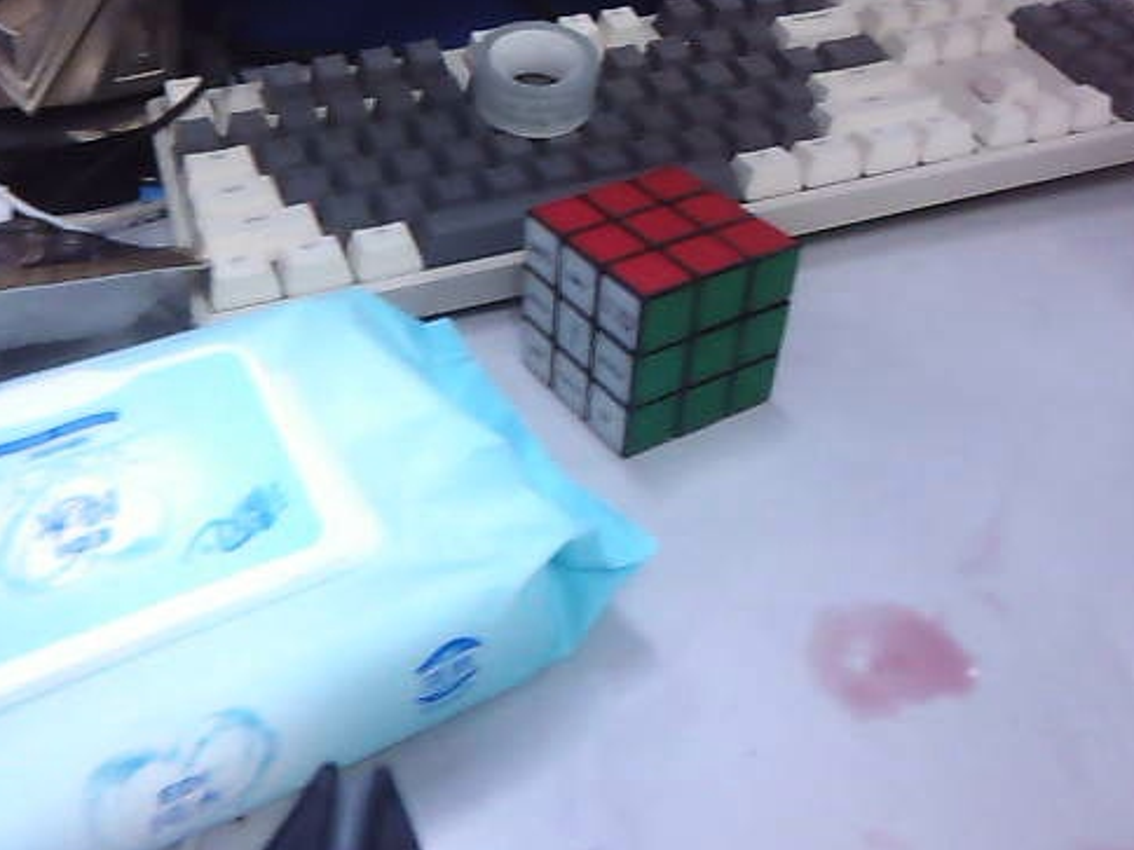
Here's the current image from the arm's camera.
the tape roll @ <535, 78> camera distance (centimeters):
41.4
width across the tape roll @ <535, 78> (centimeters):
4.6
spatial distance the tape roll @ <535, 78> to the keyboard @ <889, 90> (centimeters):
13.8
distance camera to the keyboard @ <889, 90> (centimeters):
41.7
